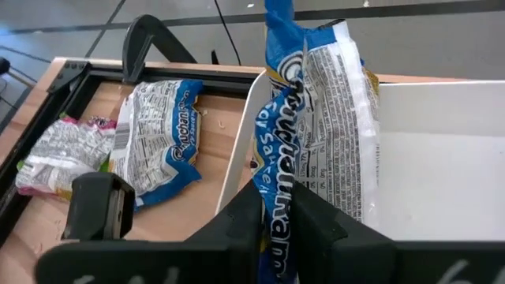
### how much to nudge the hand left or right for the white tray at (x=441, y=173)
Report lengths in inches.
Approximately 4.8 inches to the right.

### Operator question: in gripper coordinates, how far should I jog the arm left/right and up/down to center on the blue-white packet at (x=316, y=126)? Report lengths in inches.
It's 0.6 inches to the right and 1.0 inches up.

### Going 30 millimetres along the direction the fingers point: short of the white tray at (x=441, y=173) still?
yes

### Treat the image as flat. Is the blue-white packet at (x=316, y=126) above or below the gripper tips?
The blue-white packet at (x=316, y=126) appears above the gripper tips in the image.

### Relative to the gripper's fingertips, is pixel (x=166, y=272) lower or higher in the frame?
Pixel (x=166, y=272) is lower in the frame.

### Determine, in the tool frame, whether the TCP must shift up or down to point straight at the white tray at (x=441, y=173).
In the gripper frame, pointing straight at the white tray at (x=441, y=173) requires the gripper to move down.

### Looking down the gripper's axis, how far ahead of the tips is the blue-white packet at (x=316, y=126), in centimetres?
0.5 centimetres ahead.

